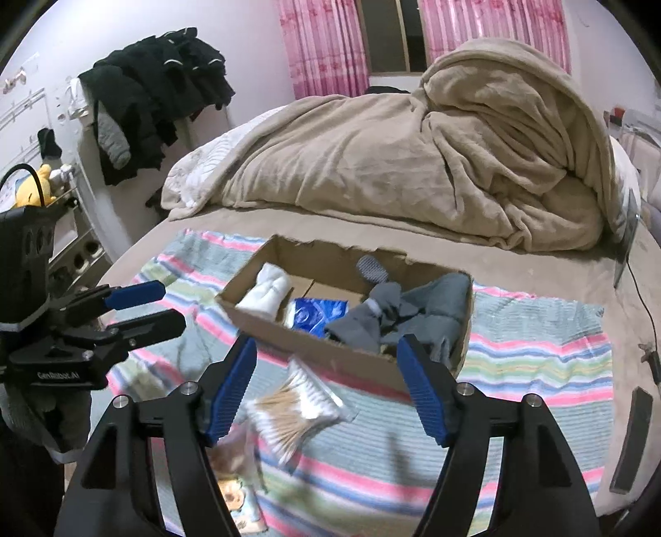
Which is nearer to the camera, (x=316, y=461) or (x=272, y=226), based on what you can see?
(x=316, y=461)

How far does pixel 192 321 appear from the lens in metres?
0.300

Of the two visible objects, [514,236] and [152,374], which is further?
[514,236]

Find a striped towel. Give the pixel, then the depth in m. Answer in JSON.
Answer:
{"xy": [537, 351], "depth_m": 0.210}

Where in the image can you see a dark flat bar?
[632, 438]

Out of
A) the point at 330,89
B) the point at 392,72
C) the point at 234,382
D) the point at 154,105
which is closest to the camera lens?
the point at 234,382

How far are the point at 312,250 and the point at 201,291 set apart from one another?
0.199 metres

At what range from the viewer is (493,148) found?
33.3cm

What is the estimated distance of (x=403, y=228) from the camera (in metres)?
0.463

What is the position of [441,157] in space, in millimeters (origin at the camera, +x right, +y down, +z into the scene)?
(210, -208, 398)

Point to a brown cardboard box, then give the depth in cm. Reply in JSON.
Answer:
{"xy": [314, 351], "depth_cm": 23.0}

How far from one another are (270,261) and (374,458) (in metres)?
0.269

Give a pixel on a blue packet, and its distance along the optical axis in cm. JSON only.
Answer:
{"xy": [318, 314], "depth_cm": 28.1}

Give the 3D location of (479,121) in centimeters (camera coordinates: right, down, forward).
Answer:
(27.2, -26.6, 33.6)

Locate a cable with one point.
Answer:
(644, 306)

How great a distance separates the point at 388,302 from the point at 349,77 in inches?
110.70

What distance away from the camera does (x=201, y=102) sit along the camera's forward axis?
1286 mm

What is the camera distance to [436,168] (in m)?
0.397

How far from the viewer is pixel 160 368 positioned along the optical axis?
24.6 centimetres

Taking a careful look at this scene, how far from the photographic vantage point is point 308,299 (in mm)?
298

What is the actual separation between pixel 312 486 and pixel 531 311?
0.328 m

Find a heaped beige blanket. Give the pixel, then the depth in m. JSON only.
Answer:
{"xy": [413, 165], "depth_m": 0.409}

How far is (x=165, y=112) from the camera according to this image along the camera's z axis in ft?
3.528
